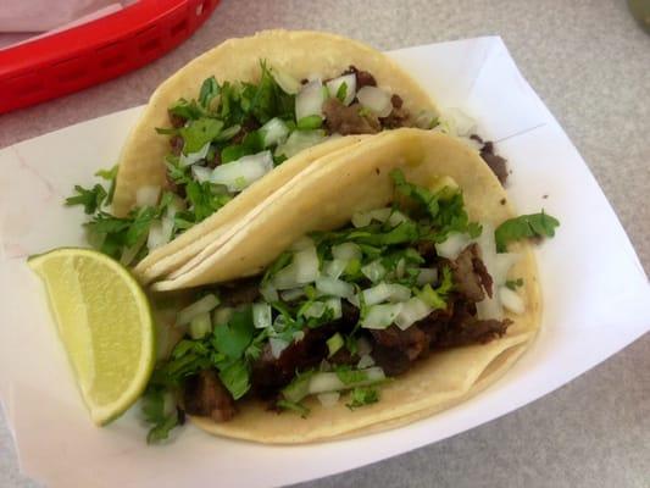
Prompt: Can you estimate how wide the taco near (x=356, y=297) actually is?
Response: Approximately 0.089 m.

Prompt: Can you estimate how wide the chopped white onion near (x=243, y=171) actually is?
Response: Approximately 0.009 m.

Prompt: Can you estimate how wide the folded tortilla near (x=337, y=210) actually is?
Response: Approximately 0.105 m.

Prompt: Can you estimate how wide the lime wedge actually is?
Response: Approximately 0.030 m.

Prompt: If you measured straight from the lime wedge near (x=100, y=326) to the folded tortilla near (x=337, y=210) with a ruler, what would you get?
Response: I'd say 0.085 m.

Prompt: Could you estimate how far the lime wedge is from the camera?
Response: 0.362 m, roughly.

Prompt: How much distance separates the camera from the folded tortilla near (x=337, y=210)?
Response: Approximately 0.368 m.

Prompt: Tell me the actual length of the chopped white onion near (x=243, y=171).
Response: It's 0.021 m long.

